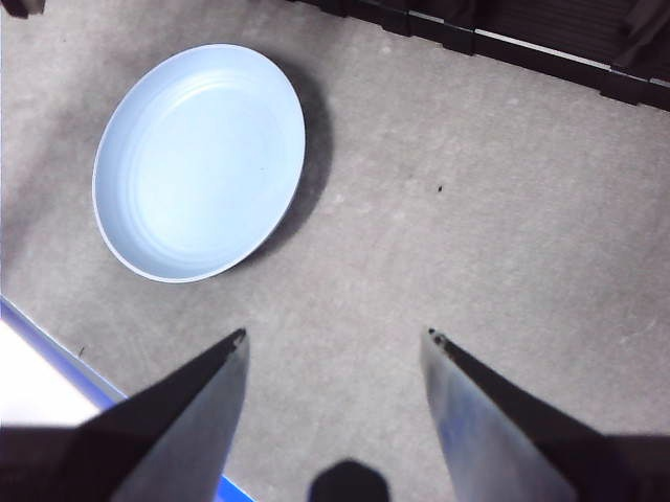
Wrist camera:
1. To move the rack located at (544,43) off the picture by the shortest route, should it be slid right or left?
right
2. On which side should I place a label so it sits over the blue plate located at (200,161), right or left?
left
